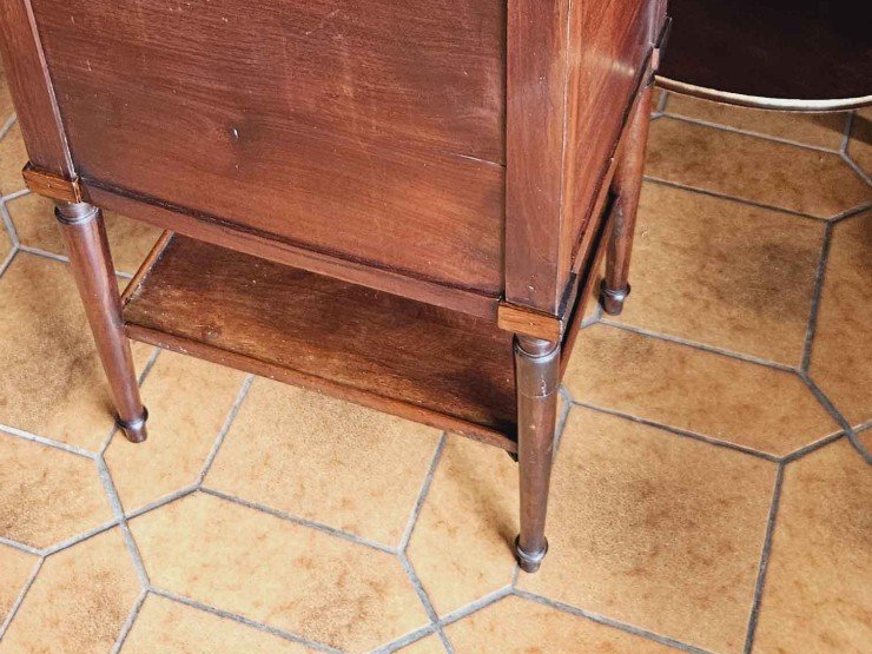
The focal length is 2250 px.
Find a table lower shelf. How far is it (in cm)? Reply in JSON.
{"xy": [328, 335], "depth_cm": 191.4}
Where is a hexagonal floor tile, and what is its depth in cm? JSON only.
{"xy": [278, 573], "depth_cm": 196.2}
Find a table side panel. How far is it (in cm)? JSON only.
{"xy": [272, 79], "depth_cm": 163.5}
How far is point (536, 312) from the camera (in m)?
1.651
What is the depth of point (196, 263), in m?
1.998
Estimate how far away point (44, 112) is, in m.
1.763
